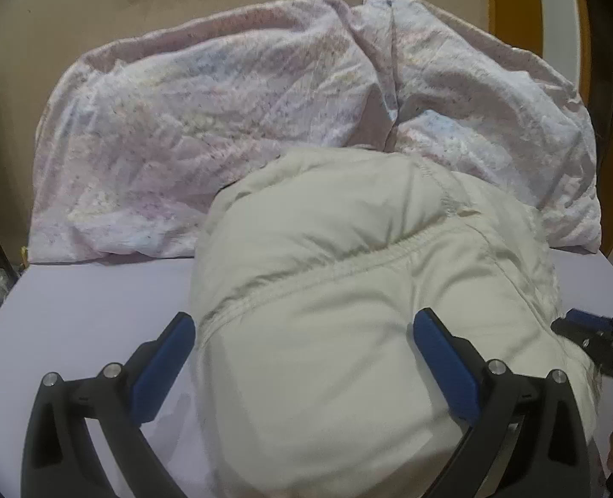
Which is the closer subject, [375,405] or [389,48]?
[375,405]

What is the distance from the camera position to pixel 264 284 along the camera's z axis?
0.412ft

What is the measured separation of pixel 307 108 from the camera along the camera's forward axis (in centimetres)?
26.3

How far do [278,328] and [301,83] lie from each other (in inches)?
10.42

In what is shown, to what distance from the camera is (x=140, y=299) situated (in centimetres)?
23.2

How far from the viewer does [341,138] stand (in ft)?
0.898

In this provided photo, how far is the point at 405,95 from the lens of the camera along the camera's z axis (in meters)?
0.281

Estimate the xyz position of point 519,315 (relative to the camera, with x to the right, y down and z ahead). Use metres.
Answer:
(0.121, 0.039, 0.110)

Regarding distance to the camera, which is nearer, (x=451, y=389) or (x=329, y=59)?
(x=451, y=389)

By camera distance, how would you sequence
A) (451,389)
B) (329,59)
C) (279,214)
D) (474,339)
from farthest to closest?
(329,59) > (279,214) > (474,339) > (451,389)

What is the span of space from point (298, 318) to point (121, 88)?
1.093 feet

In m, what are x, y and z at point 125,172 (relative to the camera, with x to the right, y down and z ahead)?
(-0.215, -0.089, 0.249)

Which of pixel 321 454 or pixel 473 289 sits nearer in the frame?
pixel 321 454

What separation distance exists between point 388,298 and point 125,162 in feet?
1.011

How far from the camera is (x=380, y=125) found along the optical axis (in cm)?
29.4

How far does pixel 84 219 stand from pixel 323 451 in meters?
0.352

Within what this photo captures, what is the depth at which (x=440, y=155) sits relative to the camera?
27.8cm

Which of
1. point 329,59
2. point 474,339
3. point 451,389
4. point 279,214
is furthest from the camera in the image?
point 329,59

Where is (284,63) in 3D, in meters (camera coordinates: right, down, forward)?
(-0.025, -0.210, 0.243)

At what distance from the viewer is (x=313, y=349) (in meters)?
0.109

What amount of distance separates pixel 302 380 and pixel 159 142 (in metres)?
0.273

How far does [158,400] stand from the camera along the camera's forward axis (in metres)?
0.069

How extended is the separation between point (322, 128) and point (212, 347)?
0.802 feet
